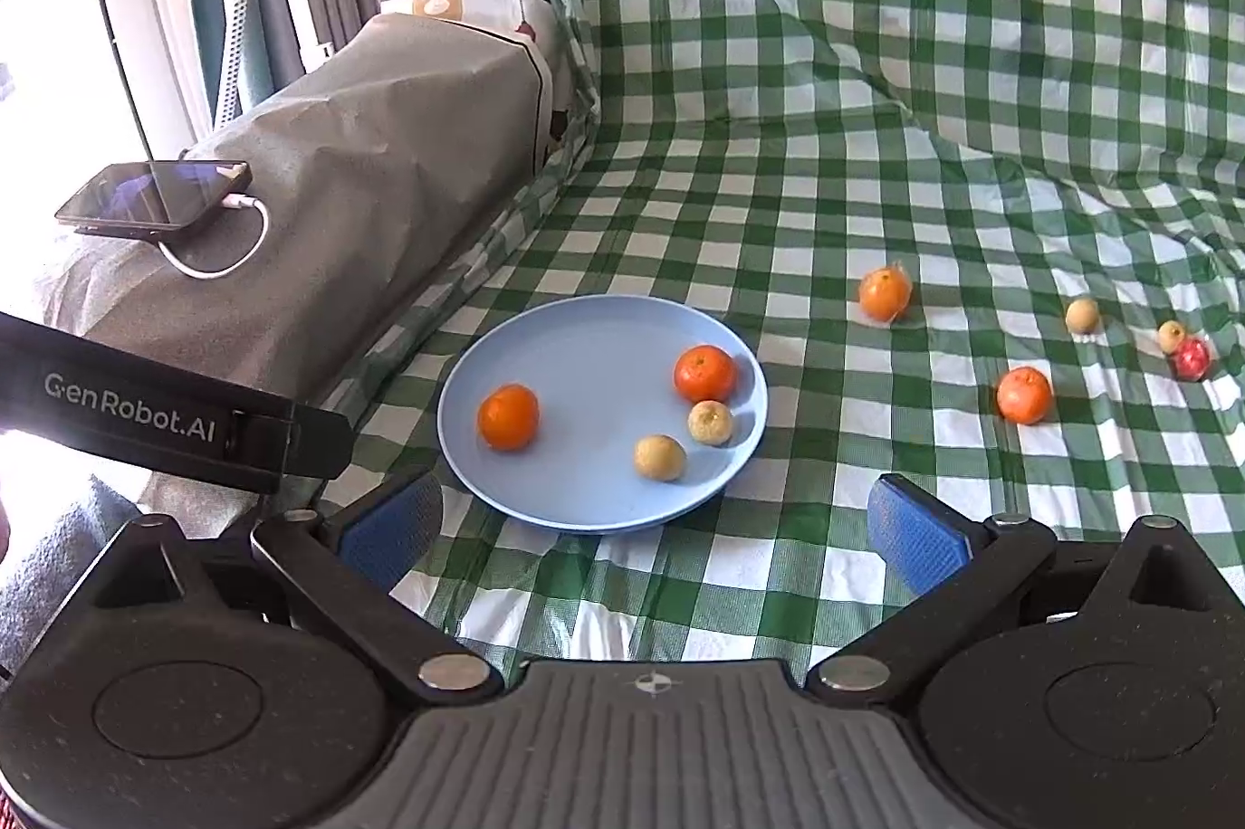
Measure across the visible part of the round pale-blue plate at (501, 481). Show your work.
True size ~ 19.2 cm
Edge pixels: (436, 414), (766, 414)
Size in pixels = 766 - 436 = 330 px
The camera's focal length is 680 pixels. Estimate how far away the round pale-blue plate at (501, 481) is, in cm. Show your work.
Depth = focal length * true size / size in pixels = 680 * 19.2 / 330 = 39.6 cm
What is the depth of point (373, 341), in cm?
44.4
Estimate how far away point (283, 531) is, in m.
0.081
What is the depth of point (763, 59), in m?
0.660
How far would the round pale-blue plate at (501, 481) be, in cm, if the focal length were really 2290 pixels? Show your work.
Depth = focal length * true size / size in pixels = 2290 * 19.2 / 330 = 133.2 cm
